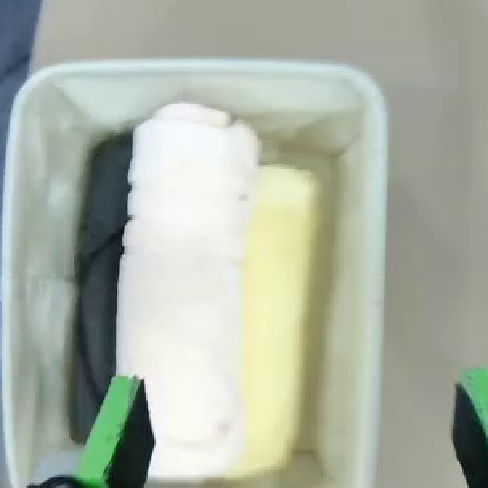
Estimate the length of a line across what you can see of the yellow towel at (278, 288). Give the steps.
Physical size ~ 21.1 cm
Edge pixels: (261, 474), (290, 167)
Size in pixels = sqrt((290 - 261)**2 + (474 - 167)**2) = 308 px
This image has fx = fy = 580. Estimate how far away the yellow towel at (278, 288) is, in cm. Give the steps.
Distance = focal length * physical size / size in pixels = 580 * 21.1 / 308 = 39.7 cm
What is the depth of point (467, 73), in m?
0.450
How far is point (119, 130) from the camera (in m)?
0.376
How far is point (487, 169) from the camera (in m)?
0.446
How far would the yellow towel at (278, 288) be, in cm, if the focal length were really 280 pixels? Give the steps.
Distance = focal length * physical size / size in pixels = 280 * 21.1 / 308 = 19.2 cm
